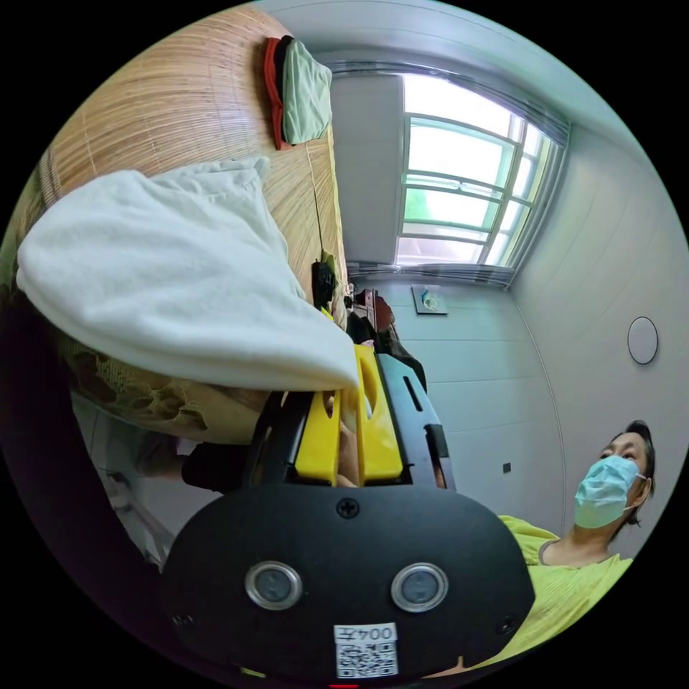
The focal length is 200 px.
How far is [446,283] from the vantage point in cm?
263.6

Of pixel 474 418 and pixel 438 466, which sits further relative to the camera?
pixel 474 418

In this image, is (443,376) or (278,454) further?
(443,376)

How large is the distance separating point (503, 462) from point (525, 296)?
223.0 cm

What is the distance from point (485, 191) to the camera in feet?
4.97

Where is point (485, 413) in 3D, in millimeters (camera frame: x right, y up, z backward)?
(1498, -667, -1811)

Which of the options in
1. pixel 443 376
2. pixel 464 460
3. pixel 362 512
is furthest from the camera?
pixel 443 376

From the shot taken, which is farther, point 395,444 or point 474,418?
point 474,418

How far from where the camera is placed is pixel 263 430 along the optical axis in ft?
0.24

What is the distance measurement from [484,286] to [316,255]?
2961mm

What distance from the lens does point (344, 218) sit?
1999 mm

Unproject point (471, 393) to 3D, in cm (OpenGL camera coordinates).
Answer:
(137.3, -46.7, -193.3)

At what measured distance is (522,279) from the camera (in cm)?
213.2

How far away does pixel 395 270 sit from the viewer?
100.86 inches

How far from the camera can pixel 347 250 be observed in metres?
2.38

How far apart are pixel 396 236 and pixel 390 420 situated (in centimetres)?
260.5

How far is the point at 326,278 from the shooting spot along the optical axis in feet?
2.39

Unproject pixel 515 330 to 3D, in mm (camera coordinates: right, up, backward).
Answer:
(2325, 277, -2191)

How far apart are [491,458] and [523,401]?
79.7 cm

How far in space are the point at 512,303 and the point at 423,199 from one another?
2010 millimetres

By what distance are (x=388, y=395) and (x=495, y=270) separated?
3.27m

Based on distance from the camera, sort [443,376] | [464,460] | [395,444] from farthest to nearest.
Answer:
[443,376] > [464,460] > [395,444]

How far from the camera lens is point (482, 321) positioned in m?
2.31
